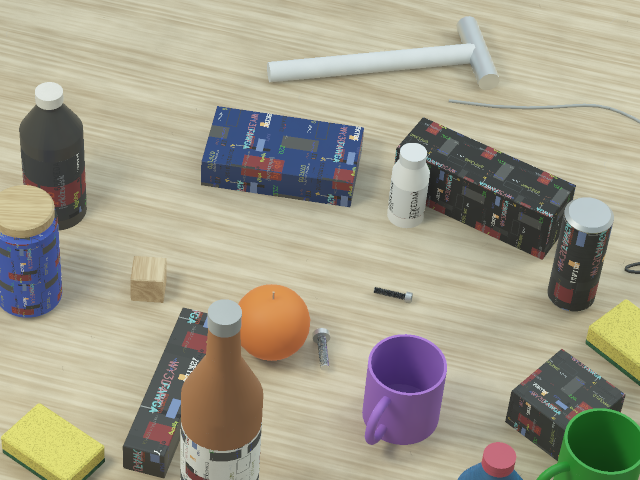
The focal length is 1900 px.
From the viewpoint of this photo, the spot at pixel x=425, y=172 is 2.13 metres away.
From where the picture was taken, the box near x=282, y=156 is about 2.19 metres away.
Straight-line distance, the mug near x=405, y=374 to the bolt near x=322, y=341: 0.10 metres.
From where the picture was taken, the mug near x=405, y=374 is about 2.00 metres away.
